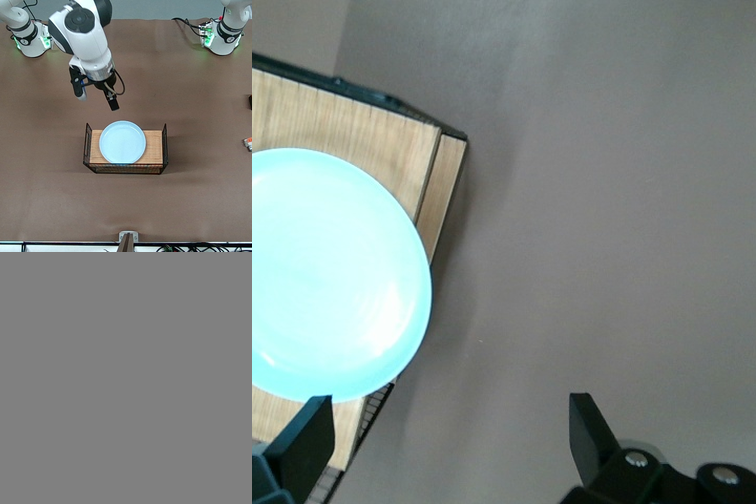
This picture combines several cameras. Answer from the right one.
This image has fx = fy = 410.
In this image, the depth of the plate at pixel (304, 275) is roughly 0.282 m.
In this image, the depth of pixel (442, 277) is roughly 0.453 m.
In this image, the depth of pixel (414, 97) is roughly 0.411 m.
In this image, the depth of pixel (452, 78) is roughly 0.406 m.
In this image, the depth of pixel (582, 456) is roughly 0.130 m.
In this image, the depth of pixel (536, 397) is roughly 0.483 m.
The distance from pixel (582, 456) to the plate at pixel (304, 275) is 0.232 m.
The z-distance from the camera to pixel (625, 407) is 0.481 m.
